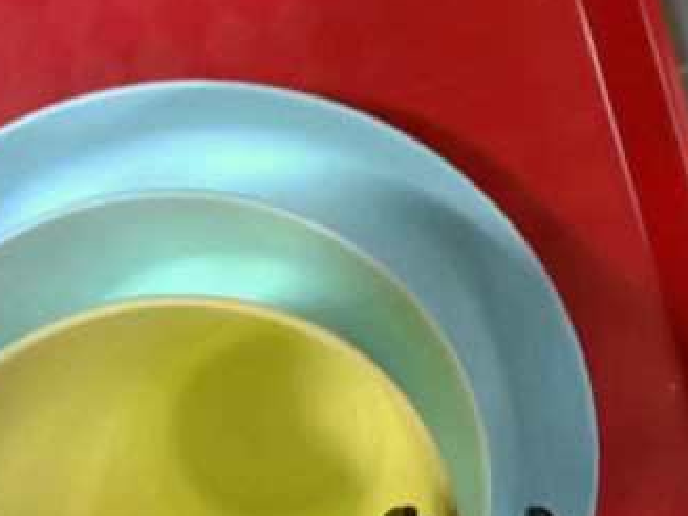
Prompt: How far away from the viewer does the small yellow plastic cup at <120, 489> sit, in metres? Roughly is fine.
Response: 0.14 m

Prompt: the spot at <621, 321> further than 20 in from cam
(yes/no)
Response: no

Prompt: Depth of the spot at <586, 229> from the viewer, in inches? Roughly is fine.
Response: 7 in

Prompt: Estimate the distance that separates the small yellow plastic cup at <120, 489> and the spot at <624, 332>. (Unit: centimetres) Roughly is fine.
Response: 13 cm

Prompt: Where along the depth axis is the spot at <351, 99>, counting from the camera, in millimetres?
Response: 185 mm

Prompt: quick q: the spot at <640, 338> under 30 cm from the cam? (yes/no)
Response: yes

